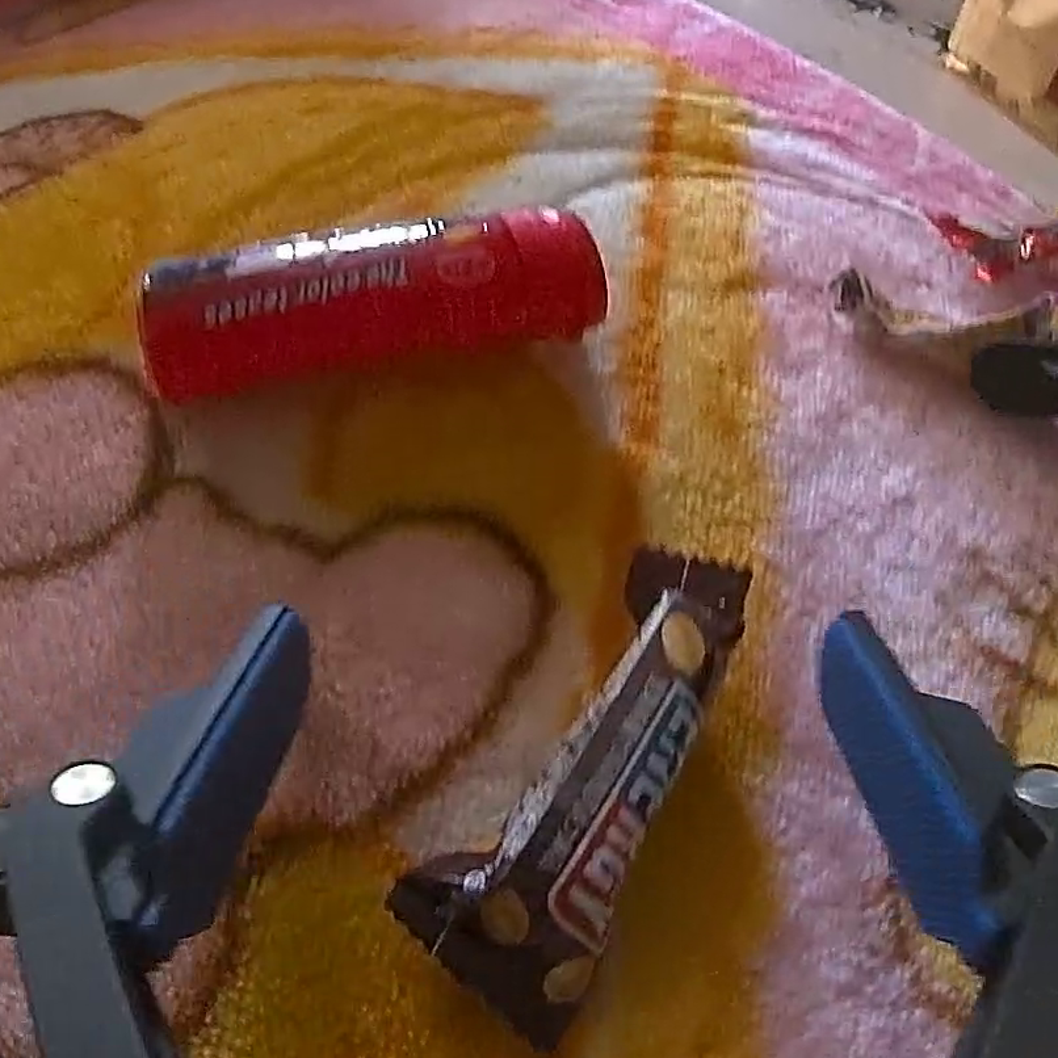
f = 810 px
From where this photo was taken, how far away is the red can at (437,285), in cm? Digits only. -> 15.2
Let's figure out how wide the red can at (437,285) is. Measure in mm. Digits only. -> 27
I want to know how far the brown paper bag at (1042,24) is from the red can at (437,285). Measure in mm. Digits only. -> 793
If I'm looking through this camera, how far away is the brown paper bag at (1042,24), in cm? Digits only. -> 64.0
